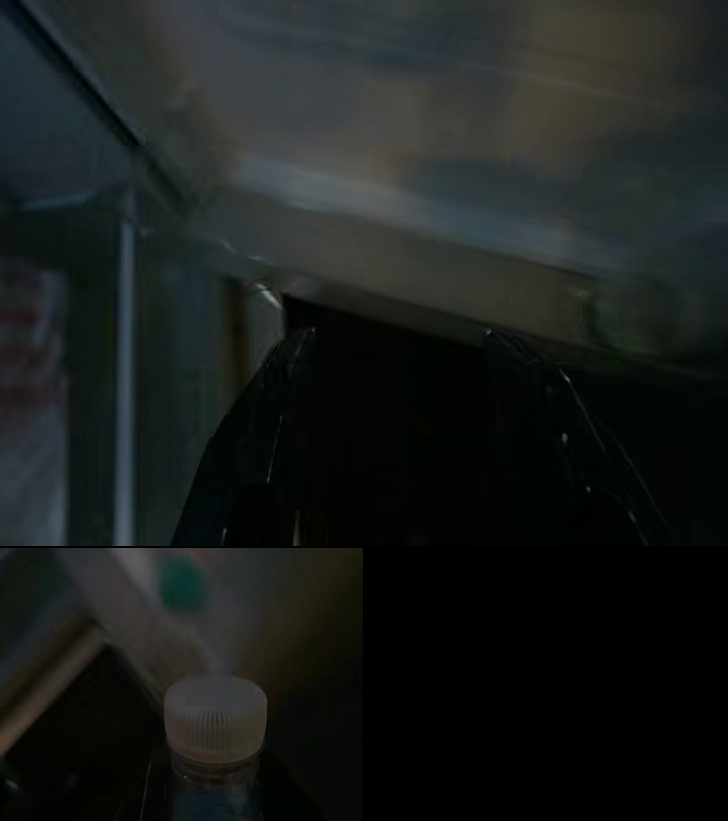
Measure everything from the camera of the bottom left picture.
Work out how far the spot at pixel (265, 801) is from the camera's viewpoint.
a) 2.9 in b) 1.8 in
a)
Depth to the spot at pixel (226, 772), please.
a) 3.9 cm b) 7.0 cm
b)
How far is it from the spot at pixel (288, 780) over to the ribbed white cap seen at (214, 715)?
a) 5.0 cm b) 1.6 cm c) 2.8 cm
c)
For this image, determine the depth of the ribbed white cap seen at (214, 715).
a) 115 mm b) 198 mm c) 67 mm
c)
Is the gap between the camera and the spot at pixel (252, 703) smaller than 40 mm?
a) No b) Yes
a)
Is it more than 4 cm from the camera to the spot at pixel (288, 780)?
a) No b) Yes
b)
